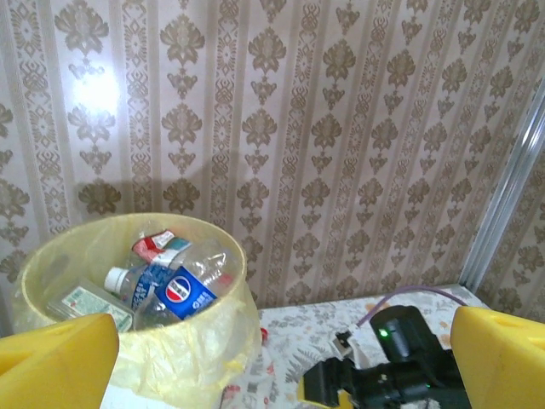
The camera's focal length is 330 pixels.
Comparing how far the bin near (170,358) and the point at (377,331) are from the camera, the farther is the point at (377,331).
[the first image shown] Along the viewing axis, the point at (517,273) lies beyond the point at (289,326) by 13.2 centimeters.
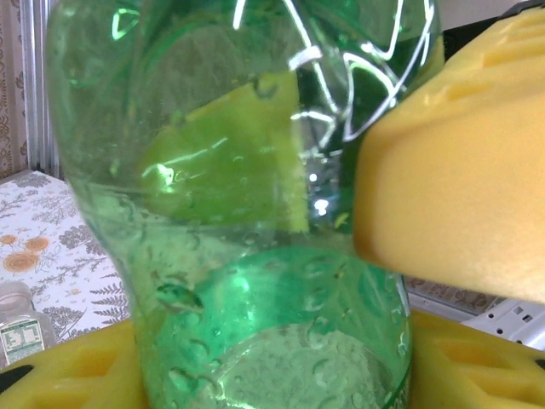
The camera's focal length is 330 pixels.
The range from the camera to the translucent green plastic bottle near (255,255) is 5.4 centimeters.
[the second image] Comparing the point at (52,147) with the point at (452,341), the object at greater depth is the point at (52,147).
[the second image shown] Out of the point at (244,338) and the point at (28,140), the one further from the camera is the point at (28,140).
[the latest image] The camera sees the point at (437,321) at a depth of 8.0 centimeters.
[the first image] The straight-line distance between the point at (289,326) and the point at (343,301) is 17.9 centimeters.
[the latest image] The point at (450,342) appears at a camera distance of 7.0 centimeters.
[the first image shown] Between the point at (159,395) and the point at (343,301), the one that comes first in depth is the point at (159,395).
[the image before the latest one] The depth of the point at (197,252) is 46.1 centimeters.
